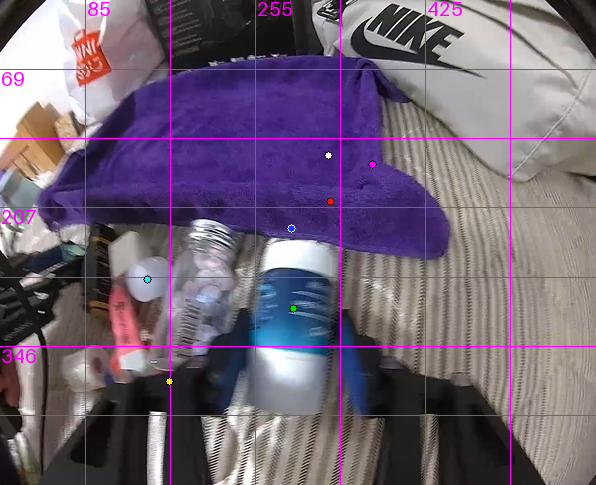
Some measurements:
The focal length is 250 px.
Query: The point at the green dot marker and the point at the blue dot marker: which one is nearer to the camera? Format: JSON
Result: {"answer": "point at the green dot marker"}
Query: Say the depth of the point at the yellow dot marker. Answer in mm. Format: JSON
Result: {"answer_mm": 63}
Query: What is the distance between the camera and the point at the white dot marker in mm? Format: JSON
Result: {"answer_mm": 176}
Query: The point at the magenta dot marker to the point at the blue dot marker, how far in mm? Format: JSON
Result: {"answer_mm": 58}
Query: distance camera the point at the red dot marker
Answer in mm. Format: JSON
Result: {"answer_mm": 116}
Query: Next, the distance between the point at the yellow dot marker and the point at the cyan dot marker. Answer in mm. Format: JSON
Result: {"answer_mm": 73}
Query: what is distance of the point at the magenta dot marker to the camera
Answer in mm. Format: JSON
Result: {"answer_mm": 124}
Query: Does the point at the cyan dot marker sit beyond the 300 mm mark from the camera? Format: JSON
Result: {"answer": false}
